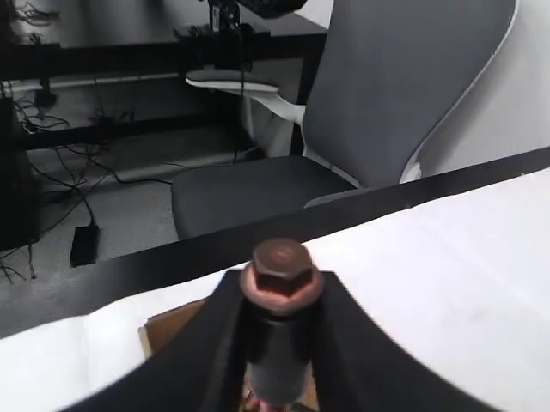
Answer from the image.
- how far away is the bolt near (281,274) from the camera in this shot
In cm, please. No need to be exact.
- Approx. 10cm
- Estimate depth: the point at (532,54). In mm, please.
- Approx. 755mm
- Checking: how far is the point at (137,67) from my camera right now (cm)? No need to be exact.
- Approx. 107cm
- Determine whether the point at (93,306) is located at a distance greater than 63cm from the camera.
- No
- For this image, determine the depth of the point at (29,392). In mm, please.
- Approx. 325mm
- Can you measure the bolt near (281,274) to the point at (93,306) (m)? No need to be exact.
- Approx. 0.35m
